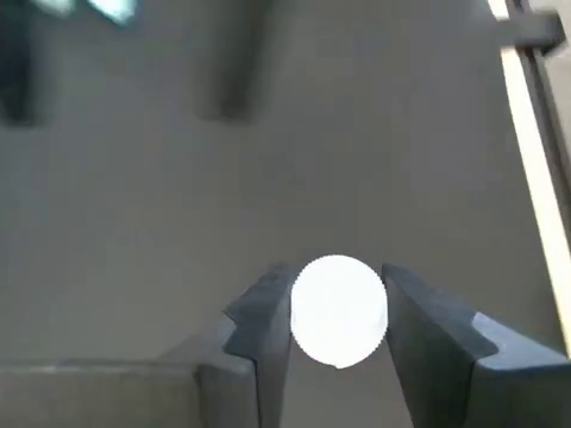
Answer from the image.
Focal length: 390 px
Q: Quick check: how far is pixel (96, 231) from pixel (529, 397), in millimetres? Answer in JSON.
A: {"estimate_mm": 255}
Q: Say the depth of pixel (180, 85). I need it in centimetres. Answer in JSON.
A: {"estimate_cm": 26.9}
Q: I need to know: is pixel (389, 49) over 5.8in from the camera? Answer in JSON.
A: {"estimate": true}
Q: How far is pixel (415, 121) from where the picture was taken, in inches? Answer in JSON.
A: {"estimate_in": 10.6}
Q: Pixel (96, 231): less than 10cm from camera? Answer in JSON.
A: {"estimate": false}
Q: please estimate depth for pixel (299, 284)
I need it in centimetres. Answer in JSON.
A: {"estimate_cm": 10.0}
